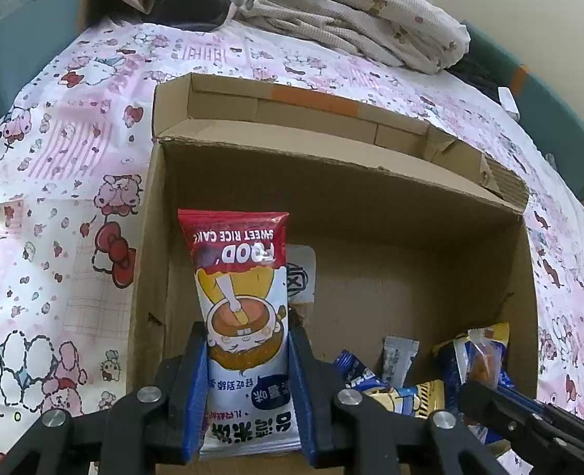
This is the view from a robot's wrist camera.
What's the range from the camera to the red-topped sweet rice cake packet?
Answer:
Looks like 10.7 centimetres.
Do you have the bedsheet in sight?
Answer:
Yes.
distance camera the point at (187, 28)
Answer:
About 60.0 centimetres.
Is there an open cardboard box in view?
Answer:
Yes.
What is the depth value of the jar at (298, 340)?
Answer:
I'd need a view that shows the jar, and this one doesn't.
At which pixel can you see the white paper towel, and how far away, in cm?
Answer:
I can't find the white paper towel in this picture.
